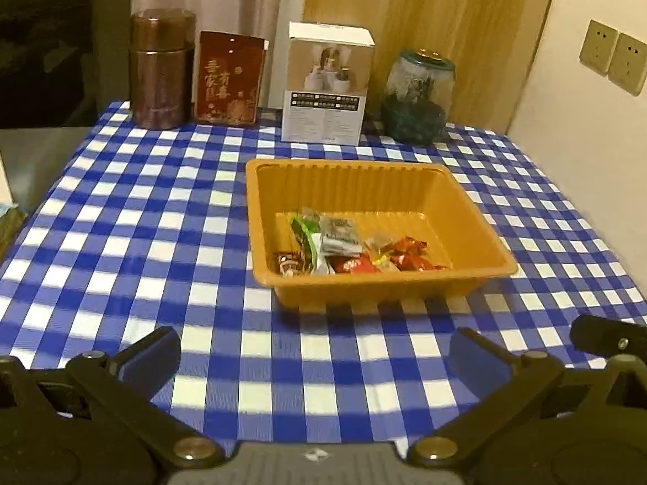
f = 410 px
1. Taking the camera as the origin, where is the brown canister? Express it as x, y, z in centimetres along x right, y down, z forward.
-24.1, -30.8, 56.6
